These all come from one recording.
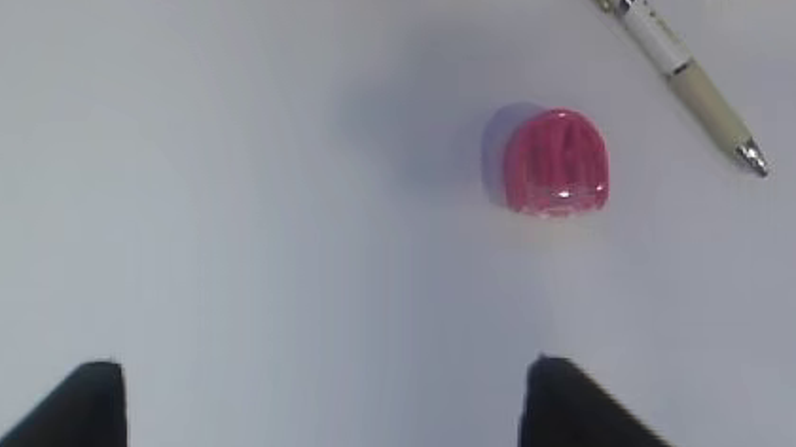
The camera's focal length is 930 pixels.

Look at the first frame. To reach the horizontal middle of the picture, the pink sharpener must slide left.
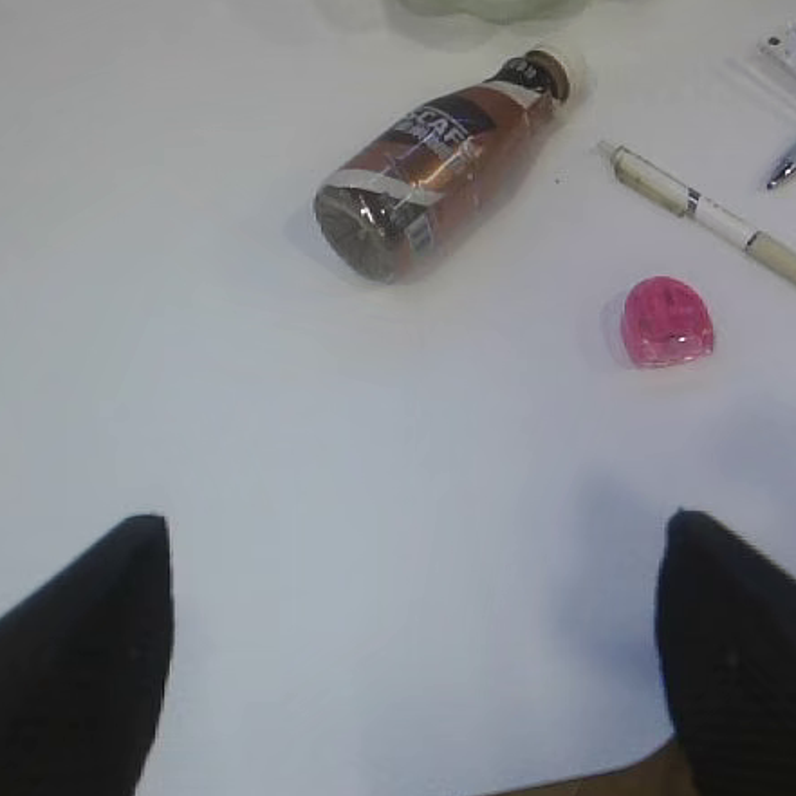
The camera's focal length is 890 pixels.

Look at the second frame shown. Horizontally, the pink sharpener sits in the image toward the right.
